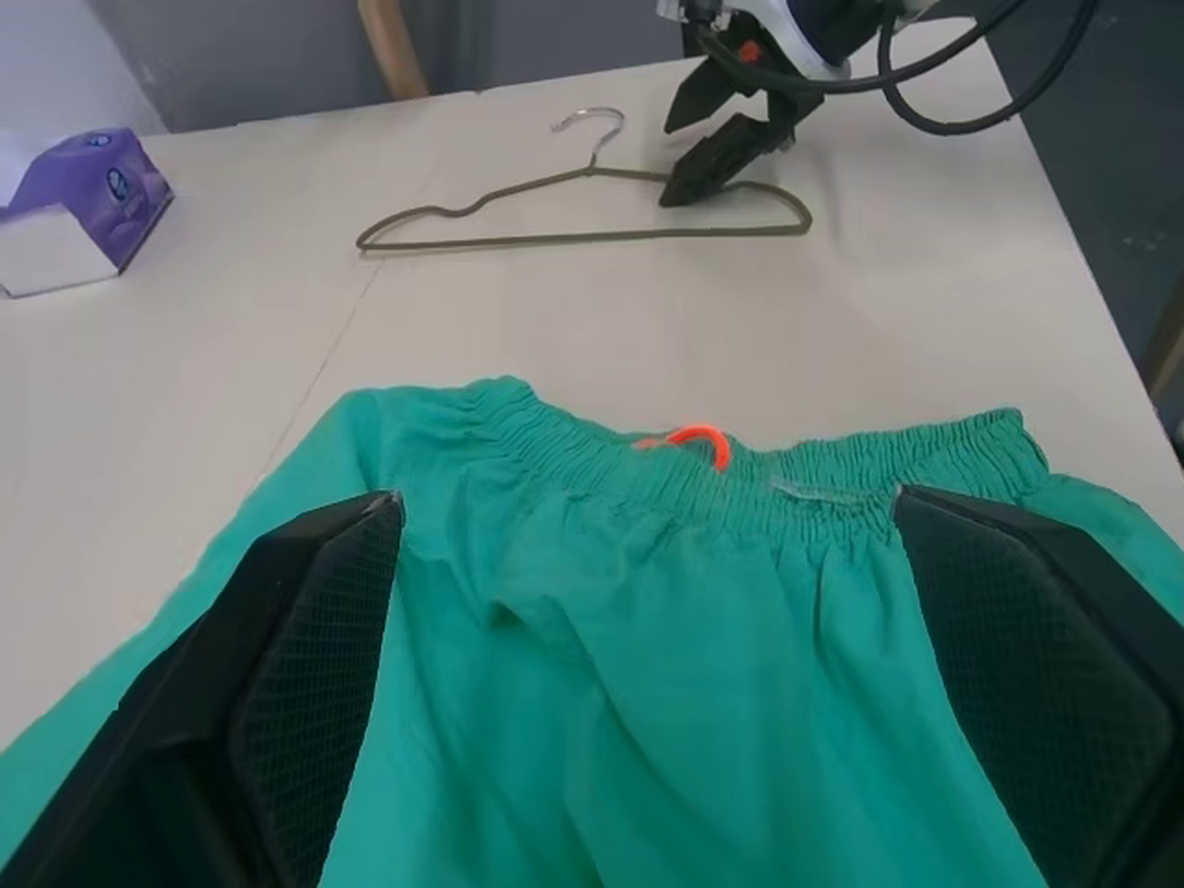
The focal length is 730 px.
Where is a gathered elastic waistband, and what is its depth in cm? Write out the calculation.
Position in the image: (807, 491)
Edges: (504, 451), (1038, 483)
Size in pixels = √((1038 - 504)² + (483 - 451)²) = 535 px
Physical size ≈ 18.9 cm
Distance = focal length × physical size / size in pixels = 730 × 18.9 / 535 = 25.8 cm
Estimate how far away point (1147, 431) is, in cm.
26.7
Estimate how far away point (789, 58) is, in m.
0.358
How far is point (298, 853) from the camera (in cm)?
6.7
